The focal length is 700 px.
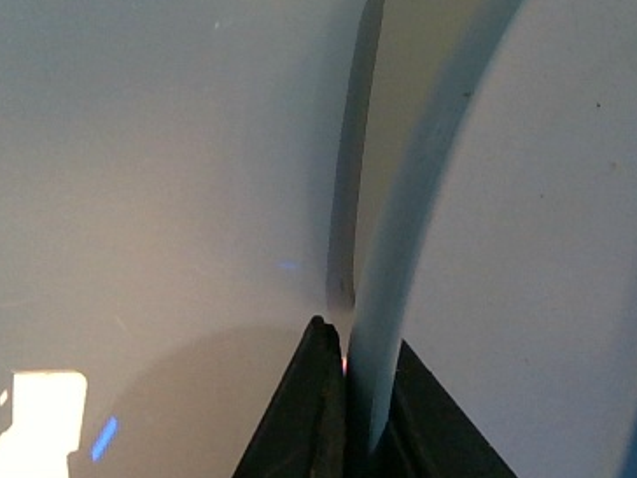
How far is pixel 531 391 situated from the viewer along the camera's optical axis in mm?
133

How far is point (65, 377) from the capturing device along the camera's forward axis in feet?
1.101

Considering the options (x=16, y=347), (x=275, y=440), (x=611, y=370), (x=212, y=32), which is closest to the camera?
(x=275, y=440)

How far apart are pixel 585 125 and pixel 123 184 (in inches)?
10.29

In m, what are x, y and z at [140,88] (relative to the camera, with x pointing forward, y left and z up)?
(0.348, 0.090, 0.077)

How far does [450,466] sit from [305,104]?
349mm

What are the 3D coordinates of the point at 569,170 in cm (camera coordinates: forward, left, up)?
(13.0, -4.6, 1.3)

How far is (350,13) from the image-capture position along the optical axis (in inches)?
16.55

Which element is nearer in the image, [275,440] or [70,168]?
[275,440]

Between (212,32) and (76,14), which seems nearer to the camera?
(76,14)

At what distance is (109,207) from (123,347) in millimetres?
71

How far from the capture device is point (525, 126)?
0.121 m

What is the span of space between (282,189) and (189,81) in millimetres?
83

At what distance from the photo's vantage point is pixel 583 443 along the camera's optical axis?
0.144 meters

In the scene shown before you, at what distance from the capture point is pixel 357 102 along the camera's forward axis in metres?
0.428

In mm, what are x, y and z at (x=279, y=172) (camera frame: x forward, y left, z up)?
(401, 23, 39)

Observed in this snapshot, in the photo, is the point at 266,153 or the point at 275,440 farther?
the point at 266,153

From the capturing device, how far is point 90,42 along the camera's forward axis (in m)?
0.329

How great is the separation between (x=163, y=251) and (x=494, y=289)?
0.867ft

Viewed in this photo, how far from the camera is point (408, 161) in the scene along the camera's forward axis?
0.088m

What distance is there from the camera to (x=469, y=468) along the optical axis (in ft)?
0.247

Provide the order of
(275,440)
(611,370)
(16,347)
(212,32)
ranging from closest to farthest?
(275,440) → (611,370) → (16,347) → (212,32)

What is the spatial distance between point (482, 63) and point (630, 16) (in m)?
0.065
